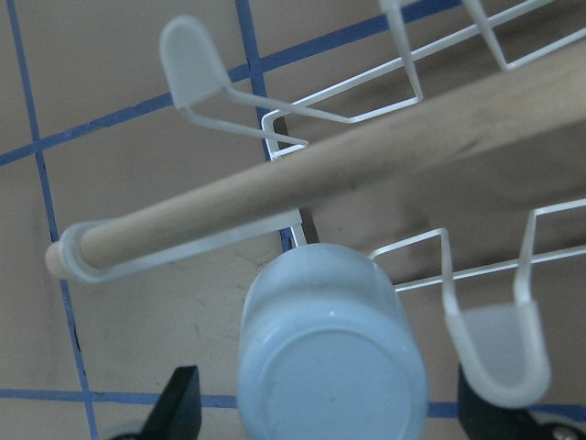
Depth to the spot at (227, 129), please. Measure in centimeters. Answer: 30.8 cm.
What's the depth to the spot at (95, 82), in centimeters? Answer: 36.0 cm.
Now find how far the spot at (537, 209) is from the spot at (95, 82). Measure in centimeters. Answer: 34.5 cm.
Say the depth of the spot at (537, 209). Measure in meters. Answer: 0.233 m.
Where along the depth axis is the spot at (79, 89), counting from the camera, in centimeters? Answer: 36.8 cm.
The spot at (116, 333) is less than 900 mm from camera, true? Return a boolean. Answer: True
